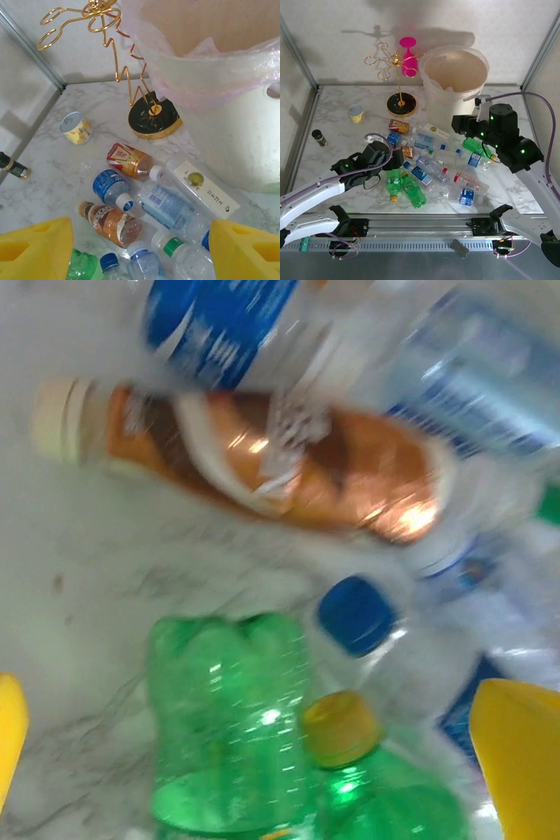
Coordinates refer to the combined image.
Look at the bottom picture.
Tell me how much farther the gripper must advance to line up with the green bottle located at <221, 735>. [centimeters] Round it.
About 3 cm.

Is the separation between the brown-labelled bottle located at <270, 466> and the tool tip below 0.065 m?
no

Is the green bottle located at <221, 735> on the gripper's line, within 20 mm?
no

